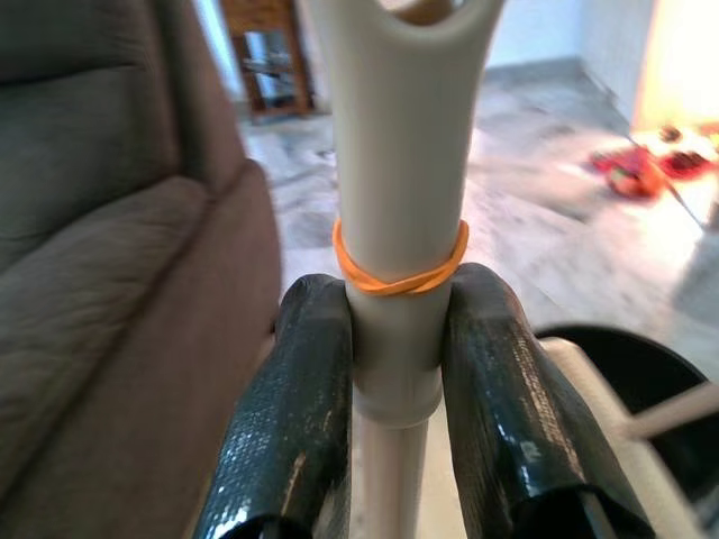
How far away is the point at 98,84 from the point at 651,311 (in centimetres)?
125.1

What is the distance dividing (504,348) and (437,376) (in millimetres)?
32

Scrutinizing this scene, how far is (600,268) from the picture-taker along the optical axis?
4.055ft

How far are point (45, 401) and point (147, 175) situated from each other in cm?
47.2

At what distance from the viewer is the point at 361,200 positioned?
0.071 meters

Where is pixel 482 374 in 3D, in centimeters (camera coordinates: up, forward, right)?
(-1.5, 6.4, 1.7)

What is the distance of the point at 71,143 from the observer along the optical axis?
79.9cm

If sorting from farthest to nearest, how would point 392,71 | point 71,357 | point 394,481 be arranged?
point 71,357, point 394,481, point 392,71

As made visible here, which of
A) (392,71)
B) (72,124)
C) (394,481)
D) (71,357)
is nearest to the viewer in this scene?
(392,71)

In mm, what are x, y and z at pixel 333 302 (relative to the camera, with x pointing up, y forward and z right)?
(-7, 89, -6)

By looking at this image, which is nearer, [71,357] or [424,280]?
[424,280]

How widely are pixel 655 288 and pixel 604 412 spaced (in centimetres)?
88.4

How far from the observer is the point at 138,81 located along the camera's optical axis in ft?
2.601

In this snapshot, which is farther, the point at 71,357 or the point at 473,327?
the point at 71,357

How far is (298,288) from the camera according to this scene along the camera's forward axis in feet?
0.408

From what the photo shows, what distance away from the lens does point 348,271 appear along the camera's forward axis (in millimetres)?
83

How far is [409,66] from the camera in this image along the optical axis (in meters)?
0.060

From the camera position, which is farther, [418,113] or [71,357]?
[71,357]

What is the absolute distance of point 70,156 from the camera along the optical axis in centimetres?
80.2

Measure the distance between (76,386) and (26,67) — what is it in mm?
631

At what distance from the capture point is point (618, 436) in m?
0.425

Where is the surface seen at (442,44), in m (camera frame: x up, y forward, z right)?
(0.030, 0.060, 0.011)

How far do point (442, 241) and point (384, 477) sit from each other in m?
0.074
